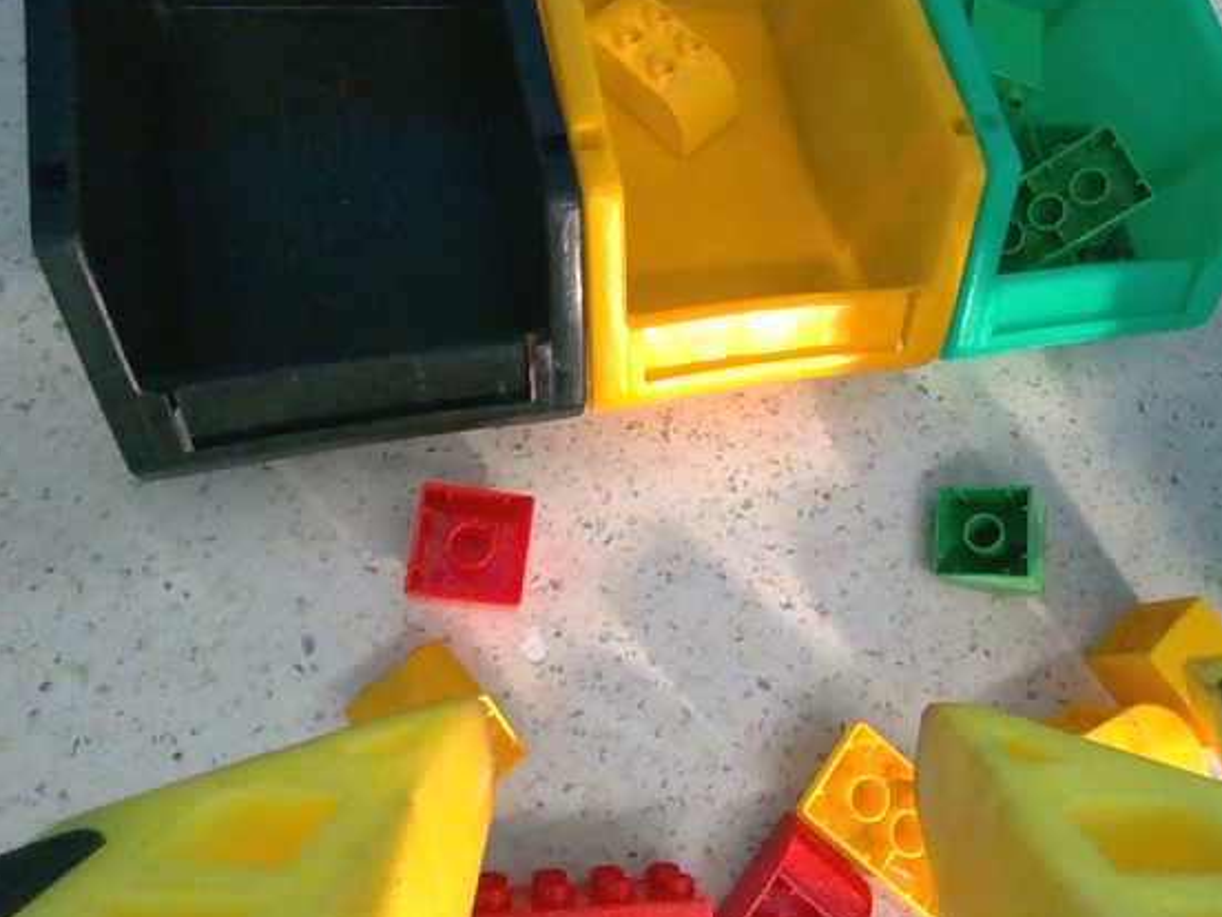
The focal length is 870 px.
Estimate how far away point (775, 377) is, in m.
0.272
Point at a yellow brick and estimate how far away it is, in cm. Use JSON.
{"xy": [868, 800], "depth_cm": 25.1}
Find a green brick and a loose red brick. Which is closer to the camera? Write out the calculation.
Green brick: at (988, 534), depth ≈ 29.0 cm
Loose red brick: at (468, 545), depth ≈ 24.2 cm
Compare the depths: 24.2 < 29.0
Closer to the camera: loose red brick
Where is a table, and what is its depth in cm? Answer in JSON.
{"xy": [713, 457], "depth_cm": 29.2}
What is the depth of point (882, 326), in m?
0.277
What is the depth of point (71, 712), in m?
0.224
